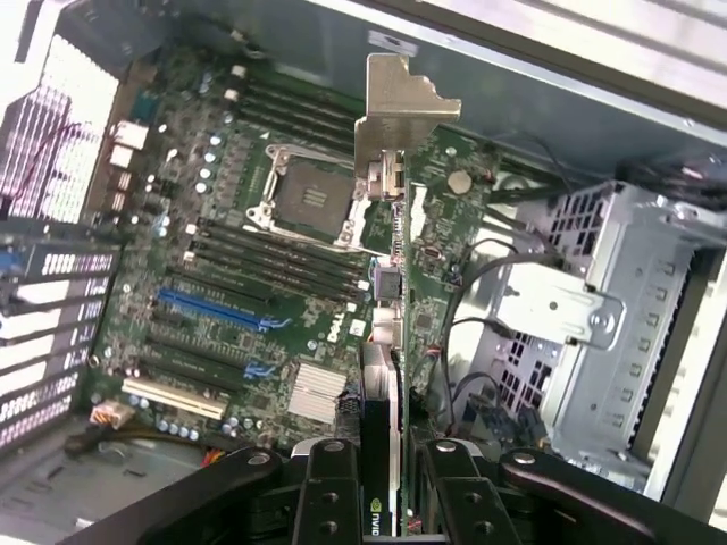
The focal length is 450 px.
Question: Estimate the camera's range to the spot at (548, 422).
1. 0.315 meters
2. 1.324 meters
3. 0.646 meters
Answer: 1. 0.315 meters

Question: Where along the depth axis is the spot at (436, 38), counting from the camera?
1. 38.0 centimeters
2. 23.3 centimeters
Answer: 2. 23.3 centimeters

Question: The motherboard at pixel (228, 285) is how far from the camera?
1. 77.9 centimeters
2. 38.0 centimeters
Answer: 2. 38.0 centimeters

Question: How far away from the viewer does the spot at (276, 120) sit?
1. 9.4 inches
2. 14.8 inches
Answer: 2. 14.8 inches

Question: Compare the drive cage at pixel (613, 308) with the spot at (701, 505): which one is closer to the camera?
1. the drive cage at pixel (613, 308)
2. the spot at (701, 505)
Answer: 2. the spot at (701, 505)

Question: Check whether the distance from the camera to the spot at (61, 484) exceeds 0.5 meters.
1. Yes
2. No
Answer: 2. No

